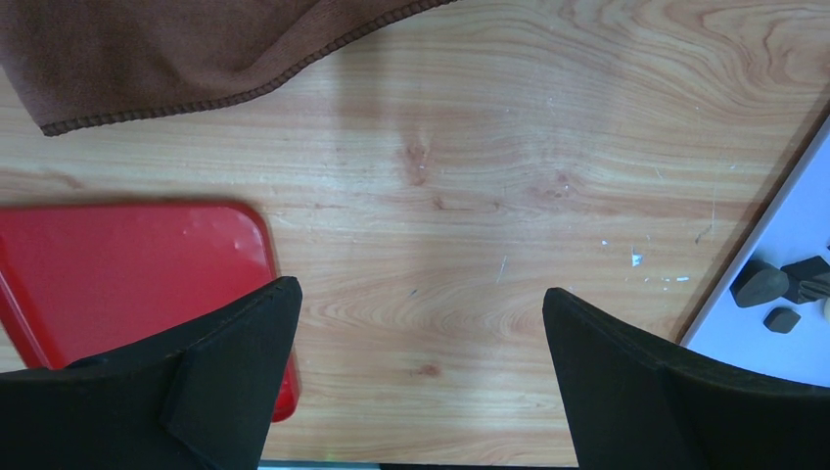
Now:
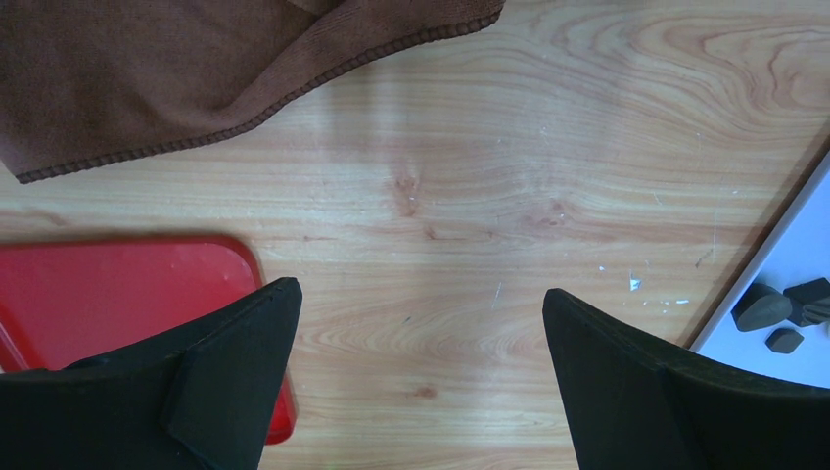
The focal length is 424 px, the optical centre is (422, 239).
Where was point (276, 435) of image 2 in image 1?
[279, 413]
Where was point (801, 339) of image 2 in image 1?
[798, 318]
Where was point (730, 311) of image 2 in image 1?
[729, 287]
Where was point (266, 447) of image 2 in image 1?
[269, 431]
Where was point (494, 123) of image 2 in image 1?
[503, 93]
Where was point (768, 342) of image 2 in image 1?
[766, 321]
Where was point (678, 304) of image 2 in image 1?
[679, 281]
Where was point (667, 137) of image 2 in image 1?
[667, 110]
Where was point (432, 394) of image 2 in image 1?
[435, 372]
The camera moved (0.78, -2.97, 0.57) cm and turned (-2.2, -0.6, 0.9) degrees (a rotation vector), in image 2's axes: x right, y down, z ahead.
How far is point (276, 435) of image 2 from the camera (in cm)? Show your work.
In image 1: (279, 413)
Lens distortion: small
Without the rotation = (279, 413) rotated by (2.2, 0.6, -0.9) degrees = (289, 396)
Disparity in y = 396 - 435 = -39 px
Pixels from centre = 396 - 239 = 157 px
Depth = (focal length * move down - pixels from centre * move ahead) / disparity = (424 * (-2.97) - 157 * 0.57) / (-39) = (-1259.28 - 89.49) / (-39) = -1348.77 / (-39) = 34.6 cm
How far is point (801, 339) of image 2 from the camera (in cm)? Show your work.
In image 1: (798, 318)
Lens distortion: small
Without the rotation = (798, 318) rotated by (2.2, 0.6, -0.9) degrees = (805, 296)
Disparity in y = 296 - 339 = -43 px
Pixels from centre = 296 - 239 = 57 px
Depth = (focal length * move down - pixels from centre * move ahead) / disparity = (424 * (-2.97) - 57 * 0.57) / (-43) = (-1259.28 - 32.49) / (-43) = -1291.77 / (-43) = 30.0 cm
